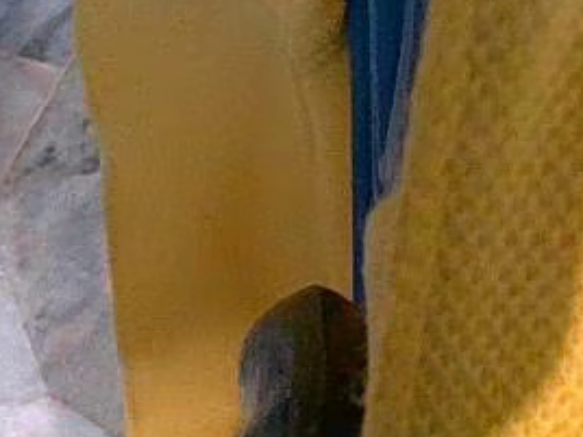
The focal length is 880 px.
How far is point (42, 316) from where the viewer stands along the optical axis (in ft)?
2.764

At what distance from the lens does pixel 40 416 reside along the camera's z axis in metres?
0.791

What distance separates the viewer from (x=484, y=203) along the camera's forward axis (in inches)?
2.22

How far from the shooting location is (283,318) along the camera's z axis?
3.37 inches

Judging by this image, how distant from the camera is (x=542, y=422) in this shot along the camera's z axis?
2.14 inches

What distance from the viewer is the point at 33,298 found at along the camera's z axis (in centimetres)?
85.2

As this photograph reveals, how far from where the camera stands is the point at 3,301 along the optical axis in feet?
2.796
